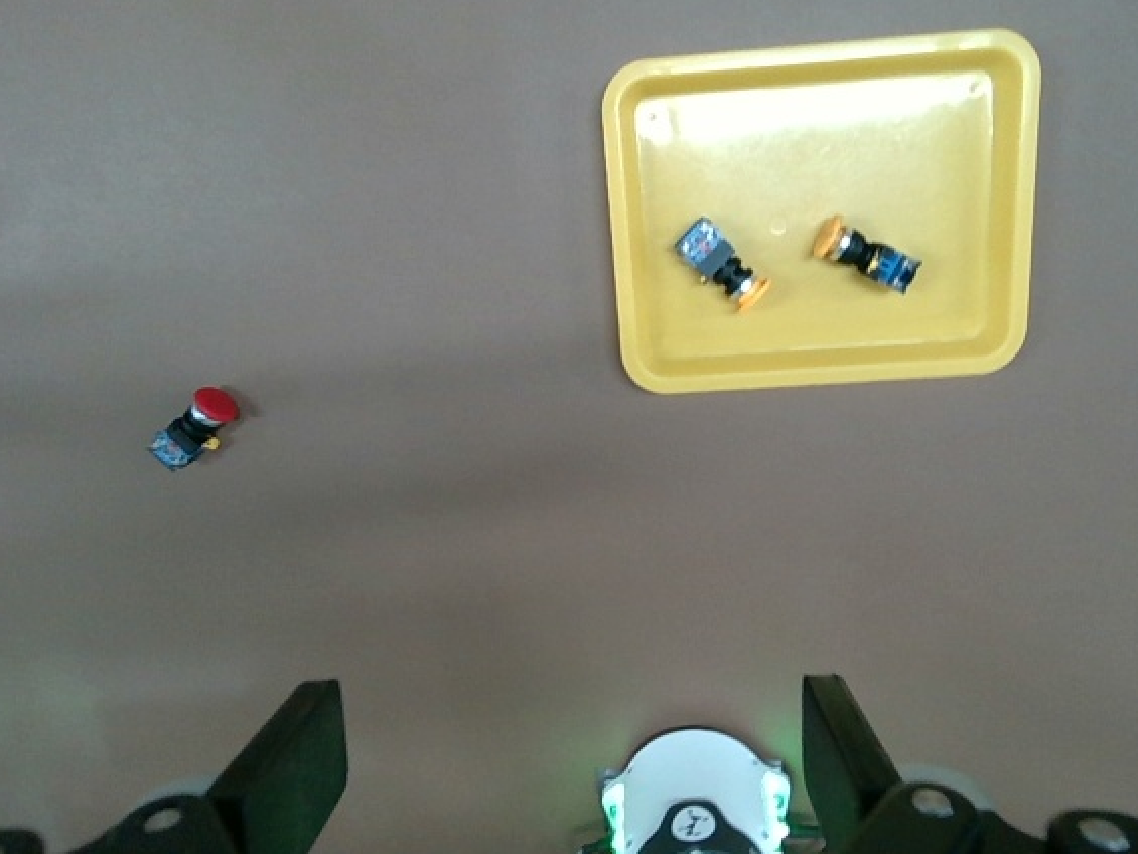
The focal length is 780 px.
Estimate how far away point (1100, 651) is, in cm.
73.1
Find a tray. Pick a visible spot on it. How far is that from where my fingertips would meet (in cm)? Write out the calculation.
Where the fingertips would meet: pixel (573, 691), depth ~ 16.4 cm
Tray: pixel (842, 335), depth ~ 66.3 cm
Ahead = object depth - fingertip depth = 66.3 - 16.4 = 49.9 cm
Right of the fingertips ~ 19.6 cm
Down from the fingertips ~ -12.2 cm
Straight-line distance = sqrt(ahead**2 + right**2 + down**2) = sqrt(49.9**2 + 19.6**2 + (-12.2)**2) = 55.0 cm
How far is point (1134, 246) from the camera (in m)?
0.632
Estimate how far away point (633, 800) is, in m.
0.744
